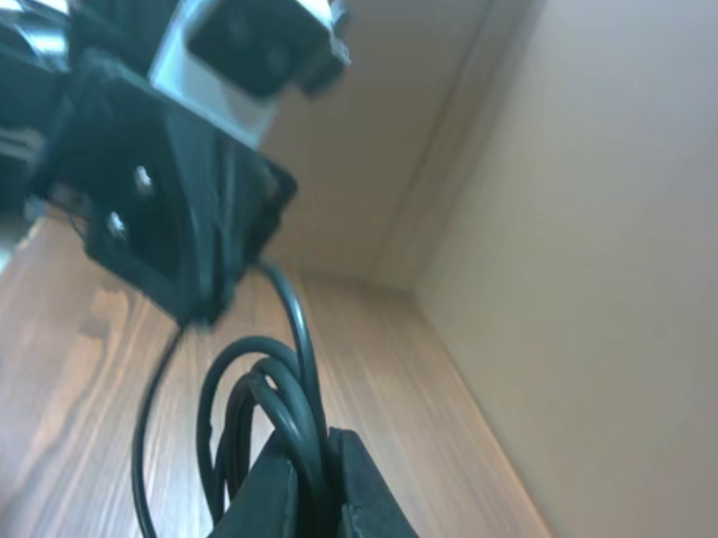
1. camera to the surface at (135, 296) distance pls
803 mm
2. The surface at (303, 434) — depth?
86 mm
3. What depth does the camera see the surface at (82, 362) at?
641 mm
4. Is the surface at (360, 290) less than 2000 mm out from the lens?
yes
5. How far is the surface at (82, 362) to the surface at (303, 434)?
668 mm
